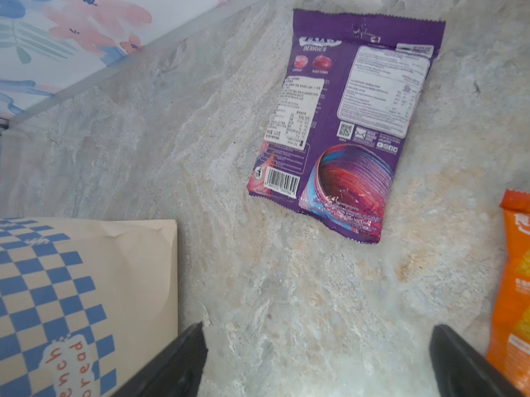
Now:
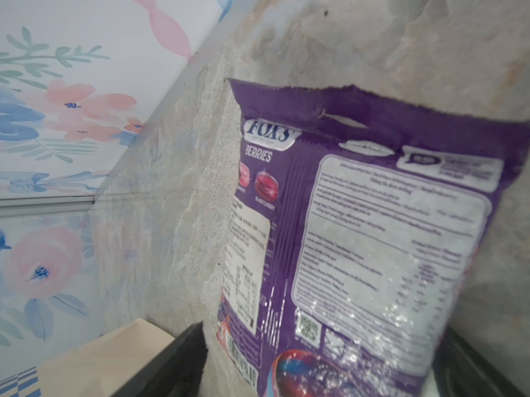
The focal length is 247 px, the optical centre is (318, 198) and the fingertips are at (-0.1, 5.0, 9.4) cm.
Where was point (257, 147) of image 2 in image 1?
[313, 46]
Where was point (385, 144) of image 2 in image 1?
[387, 45]
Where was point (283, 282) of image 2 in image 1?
[332, 108]
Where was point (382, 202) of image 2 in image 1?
[389, 62]
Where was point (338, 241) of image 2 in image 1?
[367, 81]
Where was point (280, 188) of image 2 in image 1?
[332, 62]
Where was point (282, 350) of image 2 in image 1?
[324, 149]
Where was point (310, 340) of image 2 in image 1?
[346, 136]
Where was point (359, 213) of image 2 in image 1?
[378, 68]
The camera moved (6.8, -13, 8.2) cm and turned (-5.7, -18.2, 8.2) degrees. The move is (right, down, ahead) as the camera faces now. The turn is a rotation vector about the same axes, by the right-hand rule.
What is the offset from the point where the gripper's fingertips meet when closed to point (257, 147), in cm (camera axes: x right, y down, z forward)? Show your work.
In image 1: (313, 46)
Lens distortion: small, but non-square pixels can throw off triangulation
Estimated depth ~ 11.8 cm
Right of the camera = (x - centre x) * depth / focal length = (257 - 318) * 11.8 / 247 = -2.9 cm
Down from the camera = (y - centre y) * depth / focal length = (147 - 198) * 11.8 / 247 = -2.4 cm
From the fingertips = (right, down, depth) - fingertips = (-2.9, -2.4, 11.8) - (-0.1, 5.0, 9.4) = (-2.8, -7.4, 2.4) cm
Between the fingers? no
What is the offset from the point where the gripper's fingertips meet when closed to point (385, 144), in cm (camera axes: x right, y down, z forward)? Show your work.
In image 1: (387, 45)
Lens distortion: small, but non-square pixels can throw off triangulation
Estimated depth ~ 8.0 cm
Right of the camera ~ 2.2 cm
Down from the camera ~ -1.6 cm
From the fingertips = (right, down, depth) - fingertips = (2.2, -1.6, 8.0) - (-0.1, 5.0, 9.4) = (2.3, -6.6, -1.4) cm
Between the fingers? no
